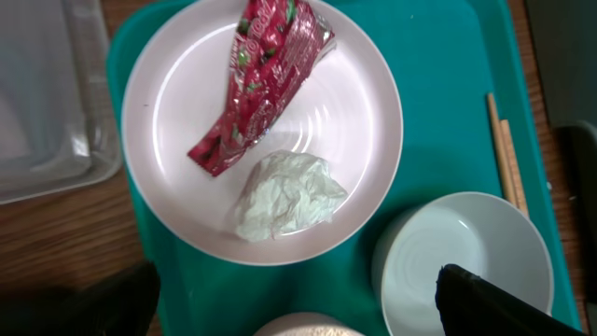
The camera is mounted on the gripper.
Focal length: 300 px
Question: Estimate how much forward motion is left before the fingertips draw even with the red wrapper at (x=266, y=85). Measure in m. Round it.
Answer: 0.13 metres

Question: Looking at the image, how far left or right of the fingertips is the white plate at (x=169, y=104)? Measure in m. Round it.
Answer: 0.09 metres to the left

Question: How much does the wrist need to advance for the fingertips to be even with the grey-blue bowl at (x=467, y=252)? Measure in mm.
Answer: 114 millimetres

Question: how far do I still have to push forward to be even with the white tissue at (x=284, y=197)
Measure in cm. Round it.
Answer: 9 centimetres

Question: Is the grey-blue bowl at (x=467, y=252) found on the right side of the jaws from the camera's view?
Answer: Yes

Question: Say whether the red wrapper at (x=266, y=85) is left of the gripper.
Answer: Yes

